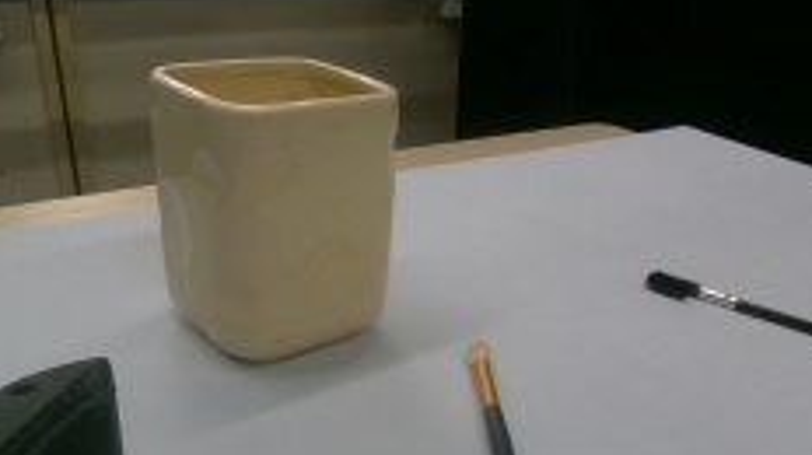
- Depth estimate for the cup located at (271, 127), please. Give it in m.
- About 0.270 m
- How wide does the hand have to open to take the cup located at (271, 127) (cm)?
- About 9.6 cm
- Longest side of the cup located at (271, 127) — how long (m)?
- About 0.138 m
